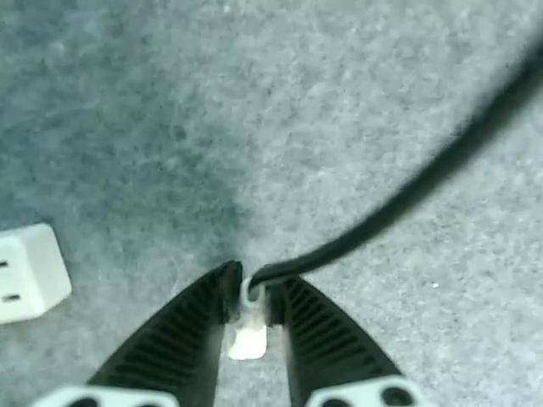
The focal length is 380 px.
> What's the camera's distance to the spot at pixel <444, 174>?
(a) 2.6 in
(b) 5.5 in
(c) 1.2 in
(b)
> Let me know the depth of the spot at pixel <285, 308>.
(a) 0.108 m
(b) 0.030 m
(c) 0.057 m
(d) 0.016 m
(a)
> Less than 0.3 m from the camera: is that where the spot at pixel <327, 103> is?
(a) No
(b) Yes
(b)
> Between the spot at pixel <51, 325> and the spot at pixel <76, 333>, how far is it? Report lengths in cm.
1.0 cm
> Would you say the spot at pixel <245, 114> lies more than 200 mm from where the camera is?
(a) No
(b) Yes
(a)
